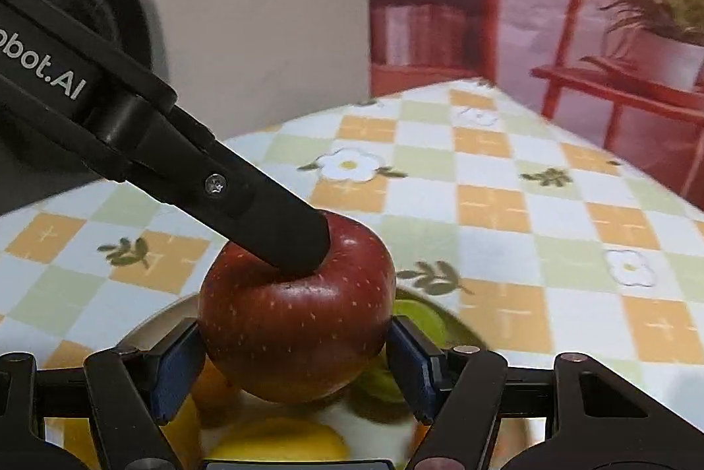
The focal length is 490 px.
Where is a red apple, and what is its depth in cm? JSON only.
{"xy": [287, 340], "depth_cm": 11.7}
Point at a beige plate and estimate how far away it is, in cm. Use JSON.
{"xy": [375, 430], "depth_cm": 20.7}
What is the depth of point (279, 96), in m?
1.220
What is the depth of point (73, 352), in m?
0.256
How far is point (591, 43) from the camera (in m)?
0.660
